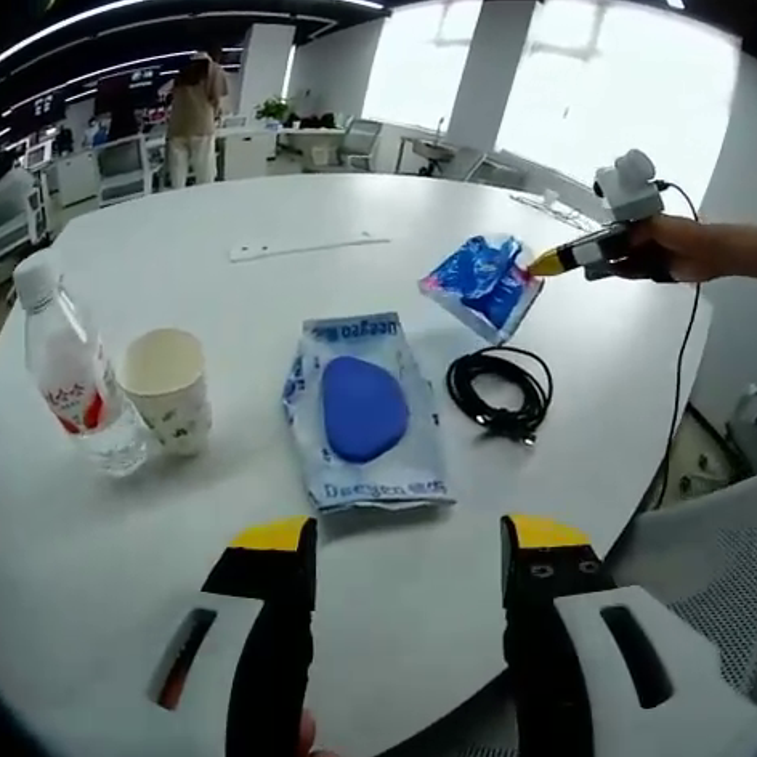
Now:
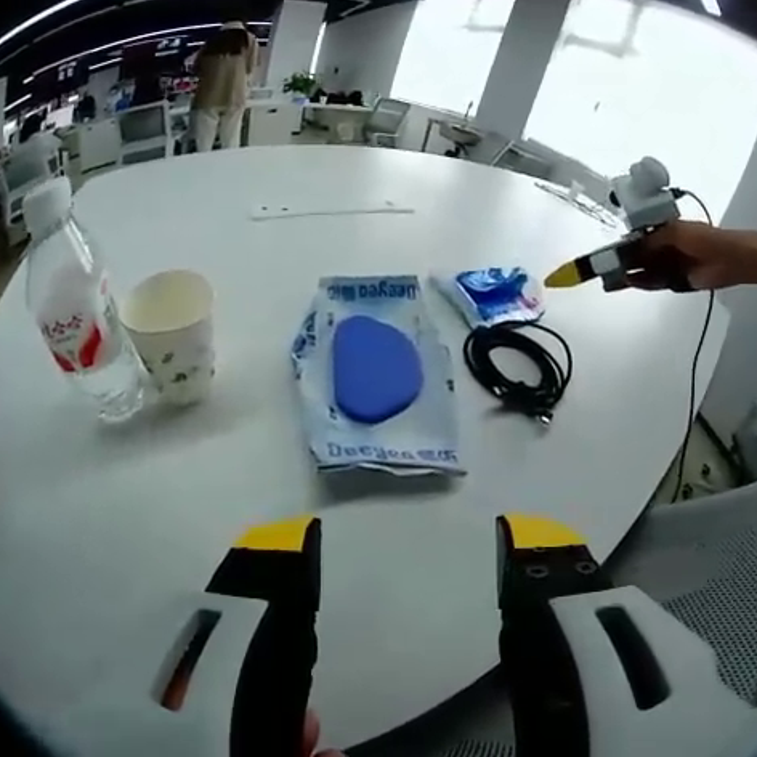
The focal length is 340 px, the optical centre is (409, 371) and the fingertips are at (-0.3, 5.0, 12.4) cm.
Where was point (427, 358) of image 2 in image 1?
[411, 393]
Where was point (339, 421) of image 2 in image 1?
[332, 462]
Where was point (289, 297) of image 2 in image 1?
[275, 340]
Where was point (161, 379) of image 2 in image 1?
[162, 434]
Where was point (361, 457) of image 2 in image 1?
[356, 496]
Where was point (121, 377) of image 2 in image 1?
[123, 434]
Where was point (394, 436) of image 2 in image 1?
[385, 472]
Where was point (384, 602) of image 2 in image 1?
[387, 624]
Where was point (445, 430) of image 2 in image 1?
[433, 462]
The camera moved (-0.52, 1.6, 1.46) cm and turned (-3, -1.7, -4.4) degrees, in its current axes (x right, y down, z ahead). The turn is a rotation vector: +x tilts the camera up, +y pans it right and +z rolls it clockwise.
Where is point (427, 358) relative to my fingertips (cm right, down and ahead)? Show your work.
In image 1: (411, 393)
Lens distortion: small
With the camera's turn undone = (411, 393) rotated by (3, 1.7, 4.4) degrees = (420, 376)
Shift in y = 376 - 358 = 18 px
Pixels from centre = 376 - 371 = 5 px
Depth = (focal length * move down - pixels from centre * move ahead) / shift = (340 * 1.6 - 5 * 1.46) / 18 = (544 - 7.3) / 18 = 536.7 / 18 = 29.8 cm
Right of the camera = (x - centre x) * depth / focal length = (427 - 409) * 29.8 / 340 = 1.6 cm
Down from the camera = (y - centre y) * depth / focal length = (358 - 371) * 29.8 / 340 = -1.1 cm
Offset = (right, down, depth) - fingertips = (1.6, -1.1, 29.8) - (-0.3, 5.0, 12.4) = (1.9, -6.1, 17.4) cm
Between the fingers? no
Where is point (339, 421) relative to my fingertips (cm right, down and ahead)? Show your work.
In image 1: (332, 462)
Lens distortion: too large to triangulate
Depth ≈ 22.8 cm
Right of the camera = (x - centre x) * depth / focal length = (339 - 409) * 22.8 / 340 = -4.7 cm
Down from the camera = (y - centre y) * depth / focal length = (421 - 371) * 22.8 / 340 = 3.4 cm
Offset = (right, down, depth) - fingertips = (-4.7, 3.4, 22.8) - (-0.3, 5.0, 12.4) = (-4.4, -1.6, 10.4) cm
Between the fingers? no
